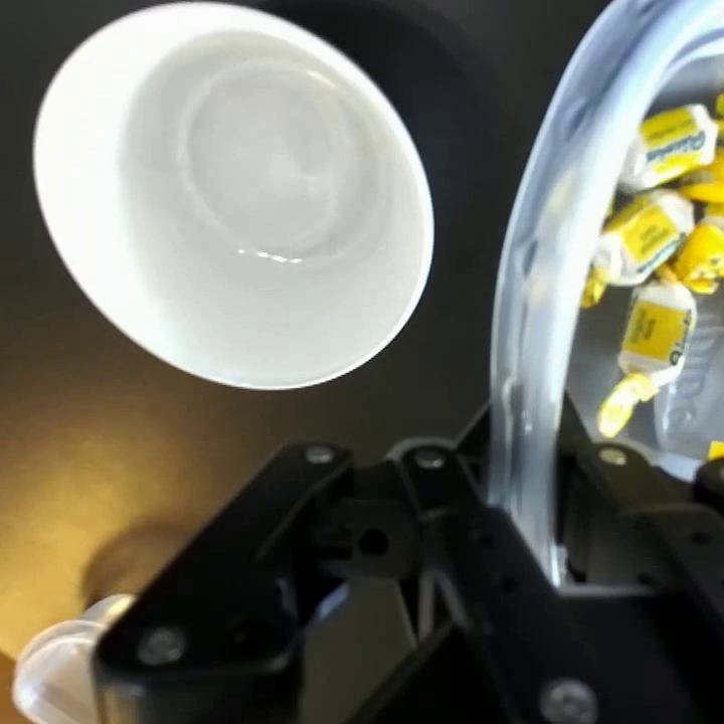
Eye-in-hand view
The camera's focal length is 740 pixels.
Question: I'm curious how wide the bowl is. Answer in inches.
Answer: About 6.7 in.

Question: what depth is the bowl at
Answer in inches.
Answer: About 13.8 in.

